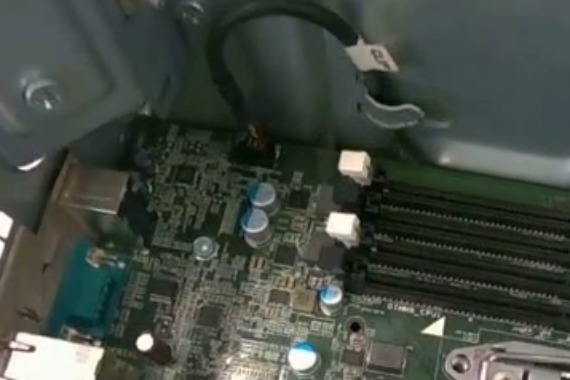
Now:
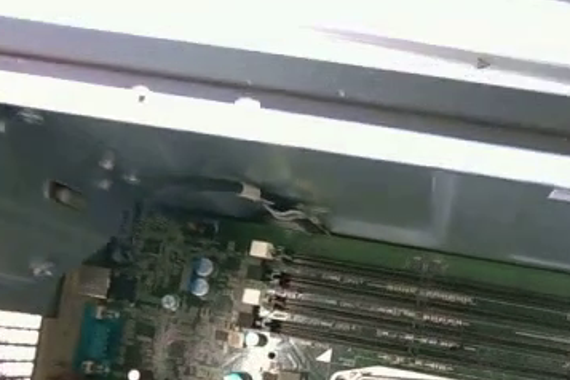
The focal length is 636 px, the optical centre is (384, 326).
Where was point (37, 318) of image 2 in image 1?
[7, 220]
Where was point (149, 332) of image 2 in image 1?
[168, 291]
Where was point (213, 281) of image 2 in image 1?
[271, 219]
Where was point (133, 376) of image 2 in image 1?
[143, 343]
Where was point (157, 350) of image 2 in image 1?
[179, 316]
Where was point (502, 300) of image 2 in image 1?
out of view
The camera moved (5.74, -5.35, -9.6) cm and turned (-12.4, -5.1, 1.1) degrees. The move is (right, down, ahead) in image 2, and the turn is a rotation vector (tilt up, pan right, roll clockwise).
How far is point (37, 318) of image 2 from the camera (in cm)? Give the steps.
Same point in image 1: (7, 220)
Lens distortion: small
With the camera's turn undone = (7, 220) rotated by (12.4, 5.1, -1.1) degrees = (57, 87)
Shift in y = 87 − 318 = -231 px
Pixels from centre = 87 − 326 = -239 px
Depth = (focal length × move down − pixels from centre × move ahead) / shift = (636 × (-5.35) − (-239) × (-9.6)) / (-231) = (-3402.6 − 2294.4) / (-231) = -5697 / (-231) = 24.7 cm
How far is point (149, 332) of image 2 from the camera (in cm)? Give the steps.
Same point in image 1: (168, 291)
Lens distortion: small
With the camera's turn undone = (168, 291) rotated by (12.4, 5.1, -1.1) degrees = (221, 156)
Shift in y = 156 − 332 = -176 px
Pixels from centre = 156 − 326 = -170 px
Depth = (focal length × move down − pixels from centre × move ahead) / shift = (636 × (-5.35) − (-170) × (-9.6)) / (-176) = (-3402.6 − 1632) / (-176) = -5034.6 / (-176) = 28.6 cm
